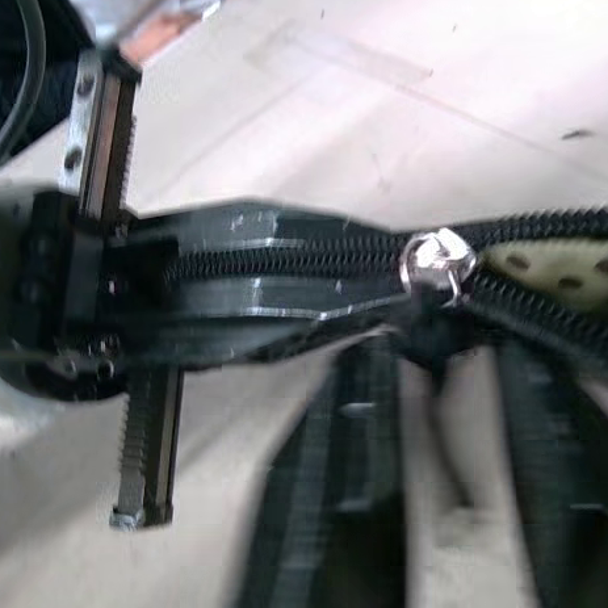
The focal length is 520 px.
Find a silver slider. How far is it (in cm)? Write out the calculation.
Location: (437, 259)
Edges: (404, 248), (465, 279)
Size in pixels = sqrt((465 - 404)**2 + (279 - 248)**2) = 68 px
Real size ~ 1.1 cm
Distance from the camera = focal length * real size / size in pixels = 520 * 1.1 / 68 = 8.4 cm
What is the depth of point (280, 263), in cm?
10.0
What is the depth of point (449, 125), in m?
0.281
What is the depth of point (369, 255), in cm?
8.7
